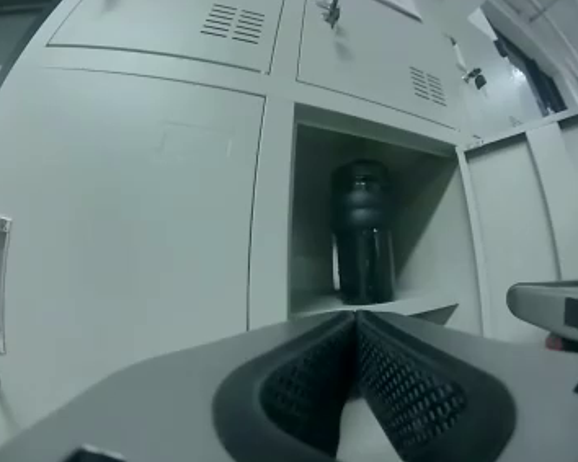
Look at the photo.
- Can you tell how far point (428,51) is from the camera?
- 0.322 m
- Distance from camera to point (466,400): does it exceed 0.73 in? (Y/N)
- Y
